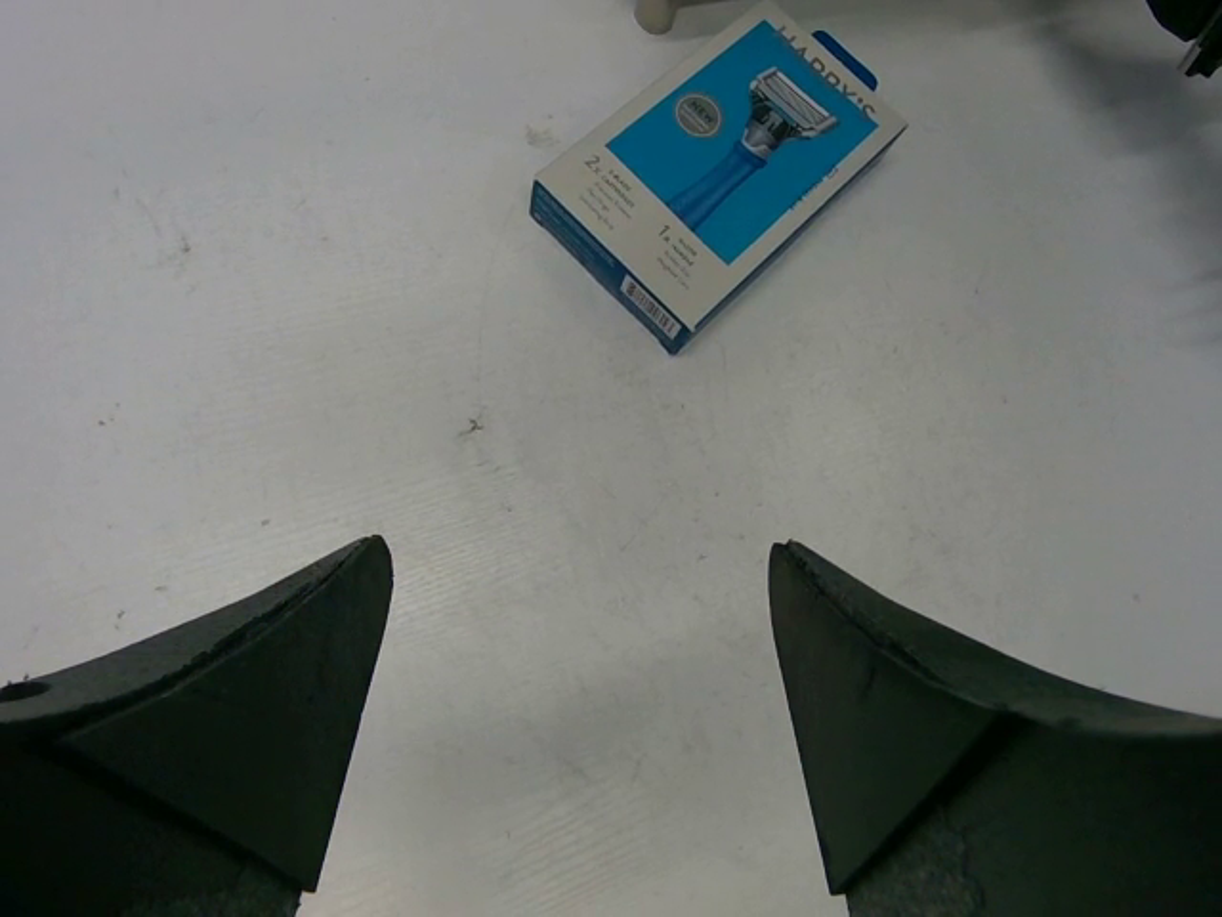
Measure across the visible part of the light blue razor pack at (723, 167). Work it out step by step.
Real span ≈ 11.0 cm
Endpoints: (647, 89), (791, 237)
Span in the image = √((791 - 647)² + (237 - 89)²) = 206 px
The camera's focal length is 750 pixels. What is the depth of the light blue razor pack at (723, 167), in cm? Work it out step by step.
Distance = focal length · real span / span in the image = 750 · 11.0 / 206 = 40.0 cm
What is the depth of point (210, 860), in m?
0.082
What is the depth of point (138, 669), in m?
0.081
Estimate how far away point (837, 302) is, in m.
0.426
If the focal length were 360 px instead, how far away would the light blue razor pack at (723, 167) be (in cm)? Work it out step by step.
Distance = focal length · real span / span in the image = 360 · 11.0 / 206 = 19.2 cm
